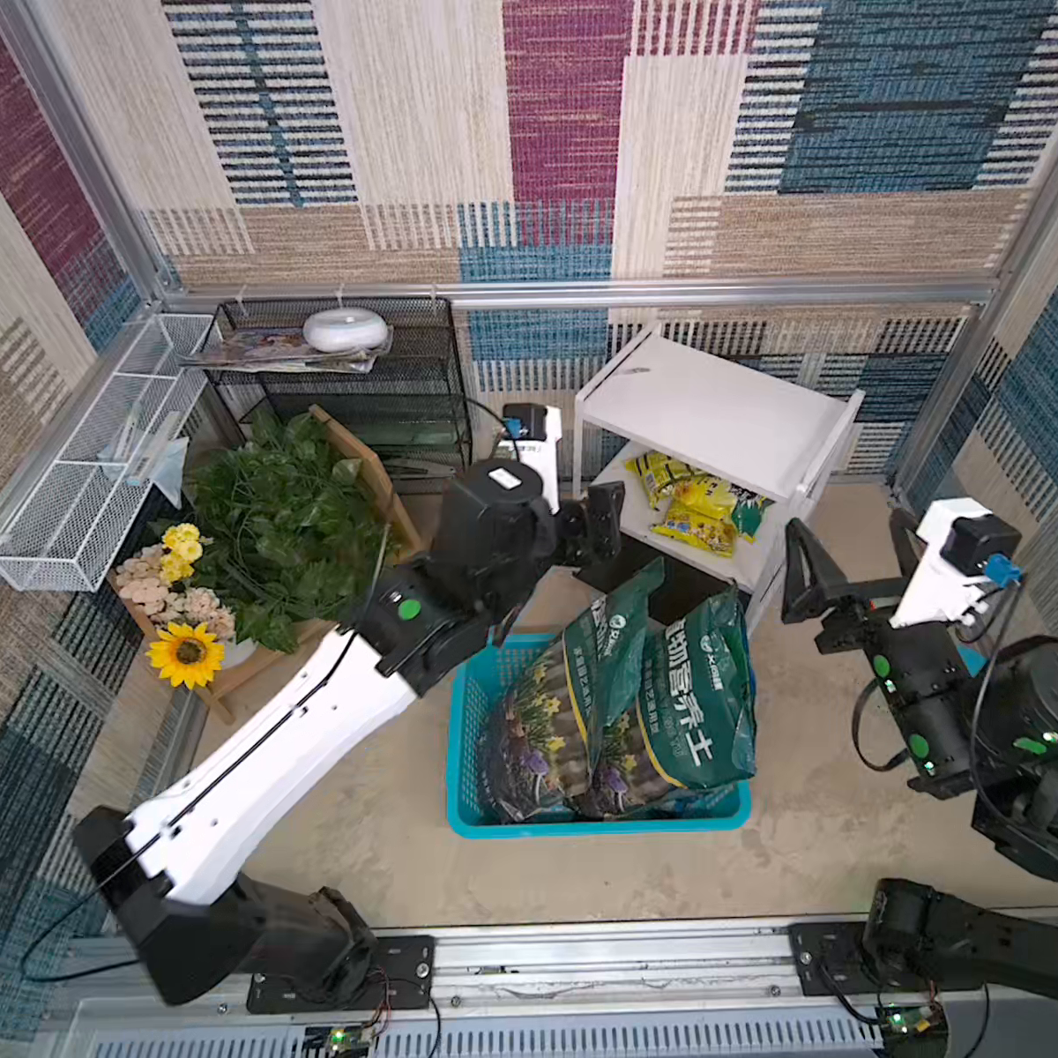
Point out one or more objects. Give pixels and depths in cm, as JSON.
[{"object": "green leafy plant", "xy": [286, 521], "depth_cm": 85.8}, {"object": "magazine on black shelf", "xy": [279, 351], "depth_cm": 90.6}, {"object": "white round device", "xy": [332, 328], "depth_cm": 90.5}, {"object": "black wire shelf", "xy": [389, 370], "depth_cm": 86.0}]
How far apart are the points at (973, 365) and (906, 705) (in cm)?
81.2
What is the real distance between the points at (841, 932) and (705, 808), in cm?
19.5
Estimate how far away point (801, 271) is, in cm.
96.0
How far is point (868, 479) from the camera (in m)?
1.260
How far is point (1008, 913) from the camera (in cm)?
60.4
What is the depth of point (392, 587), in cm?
47.3
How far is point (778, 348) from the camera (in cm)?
106.5
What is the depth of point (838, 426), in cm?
77.7
